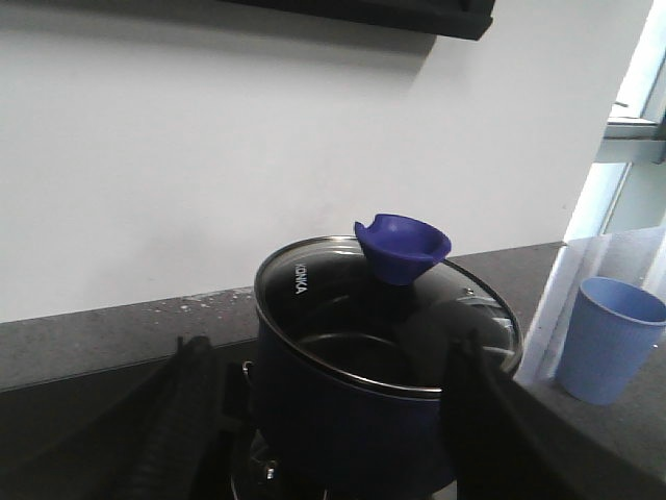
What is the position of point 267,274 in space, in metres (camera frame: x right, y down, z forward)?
(-0.042, 0.029, 0.331)

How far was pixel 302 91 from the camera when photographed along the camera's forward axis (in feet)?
1.692

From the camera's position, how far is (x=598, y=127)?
790 millimetres

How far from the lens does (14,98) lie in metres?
0.393

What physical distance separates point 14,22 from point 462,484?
1.385 feet

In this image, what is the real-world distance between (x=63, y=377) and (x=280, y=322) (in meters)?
0.244

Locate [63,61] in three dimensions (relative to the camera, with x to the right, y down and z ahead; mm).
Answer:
(-208, -129, 399)

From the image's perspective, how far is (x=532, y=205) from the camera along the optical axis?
79.9cm

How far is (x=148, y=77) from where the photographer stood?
43.6 centimetres

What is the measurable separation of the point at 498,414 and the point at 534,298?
0.650 m

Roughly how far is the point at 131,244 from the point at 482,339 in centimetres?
34.5

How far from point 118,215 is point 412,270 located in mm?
305

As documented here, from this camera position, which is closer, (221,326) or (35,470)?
(35,470)

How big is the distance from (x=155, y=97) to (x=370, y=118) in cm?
23.3

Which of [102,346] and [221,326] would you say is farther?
[221,326]

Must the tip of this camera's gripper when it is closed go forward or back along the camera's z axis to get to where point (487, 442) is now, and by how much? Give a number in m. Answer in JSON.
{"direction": "back", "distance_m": 0.029}

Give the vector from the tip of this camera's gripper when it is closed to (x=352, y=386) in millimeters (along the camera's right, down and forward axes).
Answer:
(10, 45, 137)

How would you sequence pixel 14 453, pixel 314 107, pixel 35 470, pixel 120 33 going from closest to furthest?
pixel 35 470
pixel 14 453
pixel 120 33
pixel 314 107

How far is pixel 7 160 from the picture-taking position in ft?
1.343

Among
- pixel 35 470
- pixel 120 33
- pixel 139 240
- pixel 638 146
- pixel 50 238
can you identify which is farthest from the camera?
pixel 638 146

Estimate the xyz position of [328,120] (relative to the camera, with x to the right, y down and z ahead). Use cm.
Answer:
(-0.6, -11.6, 54.6)

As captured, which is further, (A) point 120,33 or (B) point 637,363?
(B) point 637,363

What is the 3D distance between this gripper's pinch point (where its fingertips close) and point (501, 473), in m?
0.044

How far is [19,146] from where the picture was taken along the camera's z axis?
0.409 meters

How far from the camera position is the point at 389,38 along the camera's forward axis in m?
0.540

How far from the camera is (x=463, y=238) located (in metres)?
0.751

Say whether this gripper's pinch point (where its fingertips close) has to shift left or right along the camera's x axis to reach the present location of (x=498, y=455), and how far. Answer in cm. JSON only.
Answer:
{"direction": "right", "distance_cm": 2.7}
